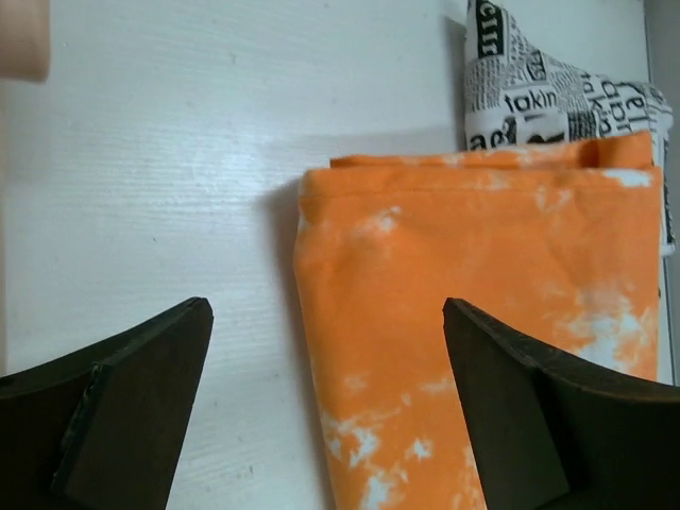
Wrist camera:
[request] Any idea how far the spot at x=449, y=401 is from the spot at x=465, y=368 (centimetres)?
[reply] 14.1 cm
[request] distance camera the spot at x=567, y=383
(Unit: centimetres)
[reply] 7.3 cm
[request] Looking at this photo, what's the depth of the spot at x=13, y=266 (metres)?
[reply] 0.177 m
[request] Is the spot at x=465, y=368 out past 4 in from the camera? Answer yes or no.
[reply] yes
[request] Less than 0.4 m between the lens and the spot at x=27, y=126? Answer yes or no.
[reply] yes
